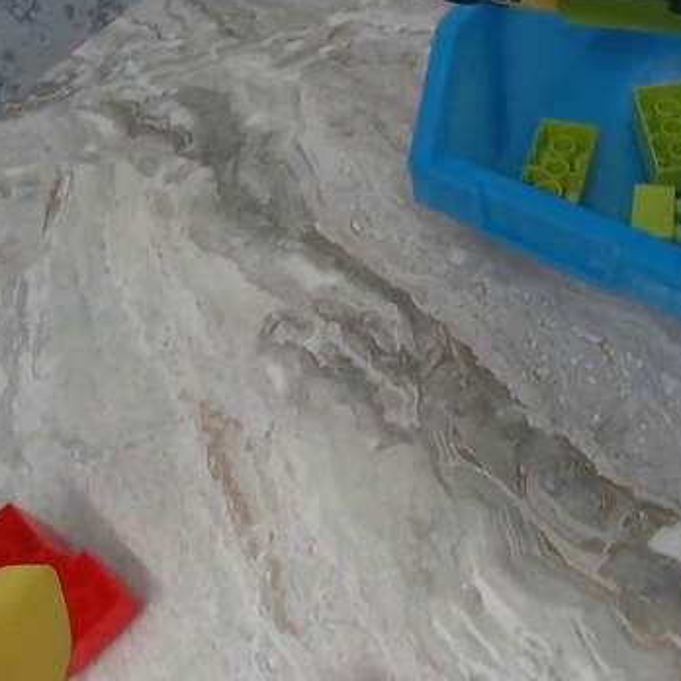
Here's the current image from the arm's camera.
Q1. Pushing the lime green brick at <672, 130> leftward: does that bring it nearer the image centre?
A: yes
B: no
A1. A

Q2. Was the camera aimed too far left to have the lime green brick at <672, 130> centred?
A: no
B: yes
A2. B

